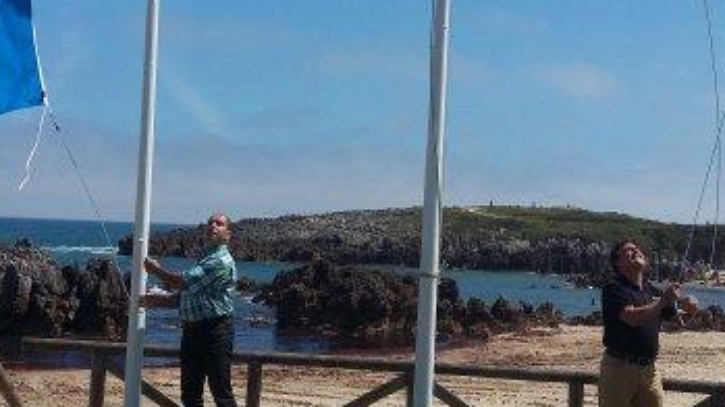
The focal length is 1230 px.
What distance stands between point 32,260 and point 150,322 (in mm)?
6218

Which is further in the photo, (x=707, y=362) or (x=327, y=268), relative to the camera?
(x=327, y=268)

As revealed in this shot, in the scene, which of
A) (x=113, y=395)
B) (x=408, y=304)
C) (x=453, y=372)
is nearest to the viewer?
(x=453, y=372)

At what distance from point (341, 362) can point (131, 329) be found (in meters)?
2.39

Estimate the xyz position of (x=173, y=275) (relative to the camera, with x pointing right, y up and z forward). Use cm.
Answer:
(-151, -57, 984)

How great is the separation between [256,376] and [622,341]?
399cm

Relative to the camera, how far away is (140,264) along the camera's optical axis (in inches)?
389

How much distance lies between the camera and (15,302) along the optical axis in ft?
162

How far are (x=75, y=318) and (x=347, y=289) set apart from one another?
12.0 metres

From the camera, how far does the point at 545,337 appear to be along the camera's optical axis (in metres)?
50.8

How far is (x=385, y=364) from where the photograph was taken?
11.3 meters

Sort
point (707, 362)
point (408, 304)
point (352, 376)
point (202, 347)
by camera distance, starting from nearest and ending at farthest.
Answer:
1. point (202, 347)
2. point (352, 376)
3. point (707, 362)
4. point (408, 304)

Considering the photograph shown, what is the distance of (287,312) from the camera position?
56934 millimetres

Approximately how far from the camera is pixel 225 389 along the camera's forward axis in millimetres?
9441

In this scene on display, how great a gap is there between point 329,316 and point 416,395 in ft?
152

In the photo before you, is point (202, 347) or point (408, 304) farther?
point (408, 304)

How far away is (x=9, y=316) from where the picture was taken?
4920cm

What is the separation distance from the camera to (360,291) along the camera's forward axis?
5434cm

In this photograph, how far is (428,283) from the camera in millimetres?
8748

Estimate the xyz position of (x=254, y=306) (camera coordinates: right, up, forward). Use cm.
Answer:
(-596, -568, 6797)

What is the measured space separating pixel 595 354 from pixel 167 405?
3428 cm

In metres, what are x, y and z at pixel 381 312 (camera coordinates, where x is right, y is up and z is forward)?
(0.81, -4.70, 52.86)

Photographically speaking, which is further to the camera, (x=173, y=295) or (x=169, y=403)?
(x=169, y=403)
